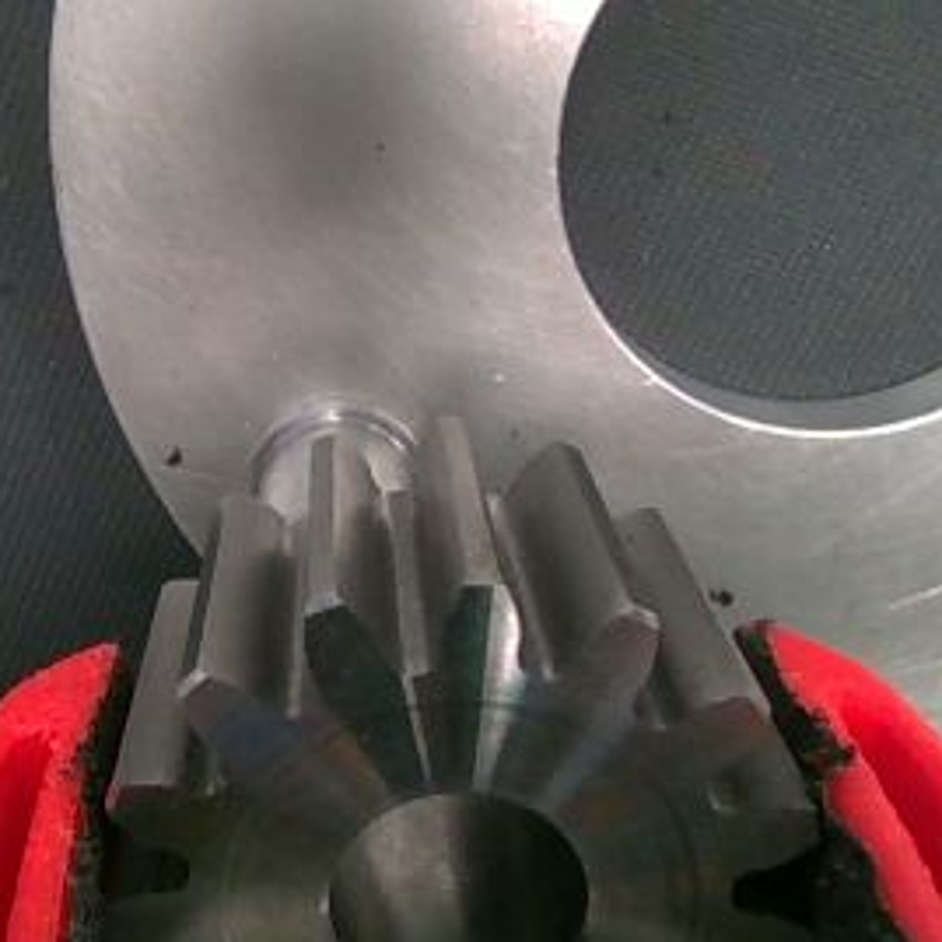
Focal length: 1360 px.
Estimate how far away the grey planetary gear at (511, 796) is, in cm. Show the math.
True size: about 4.0 cm
Edge pixels: (110, 796), (807, 796)
Size in pixels = 807 - 110 = 697 px
Depth = focal length * true size / size in pixels = 1360 * 4.0 / 697 = 7.8 cm
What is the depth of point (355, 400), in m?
0.116
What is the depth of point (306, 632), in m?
0.075
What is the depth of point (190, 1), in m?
0.106
